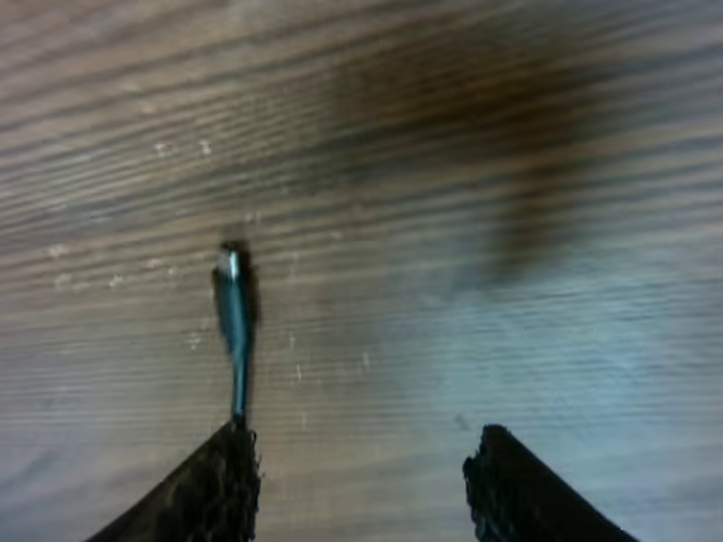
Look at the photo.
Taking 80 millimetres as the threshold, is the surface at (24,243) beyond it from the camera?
Yes
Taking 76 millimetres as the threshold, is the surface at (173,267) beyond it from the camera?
Yes
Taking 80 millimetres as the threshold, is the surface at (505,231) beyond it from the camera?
Yes
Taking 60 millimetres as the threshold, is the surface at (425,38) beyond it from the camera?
Yes
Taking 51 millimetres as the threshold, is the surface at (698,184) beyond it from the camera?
Yes
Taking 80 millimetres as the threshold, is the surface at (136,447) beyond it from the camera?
Yes
